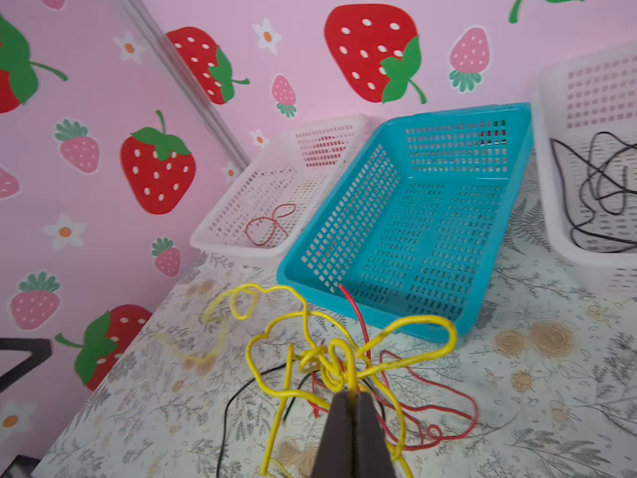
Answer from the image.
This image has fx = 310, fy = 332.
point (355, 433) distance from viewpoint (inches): 3
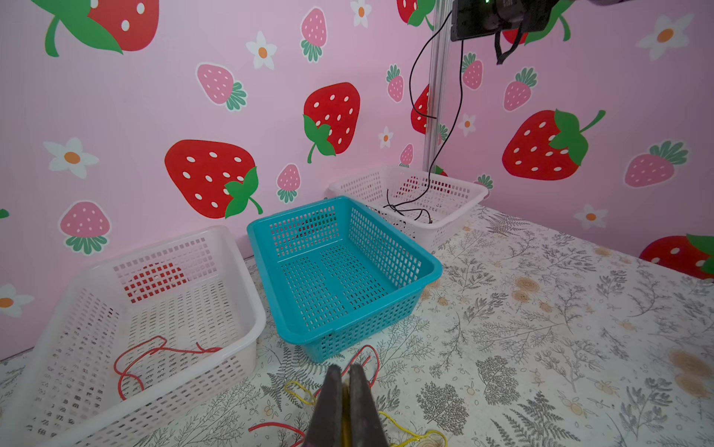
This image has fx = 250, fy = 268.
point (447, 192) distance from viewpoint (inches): 27
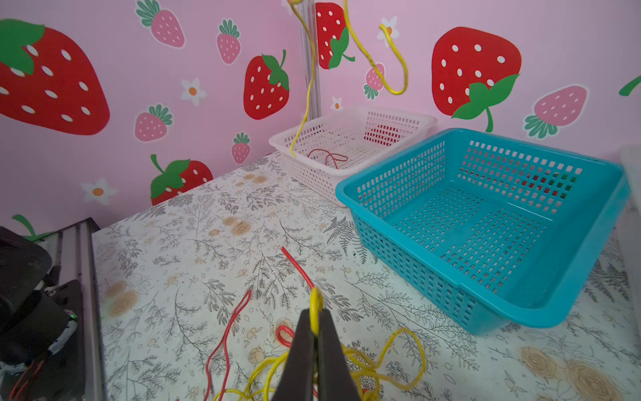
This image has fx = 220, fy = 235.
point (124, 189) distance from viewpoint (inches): 22
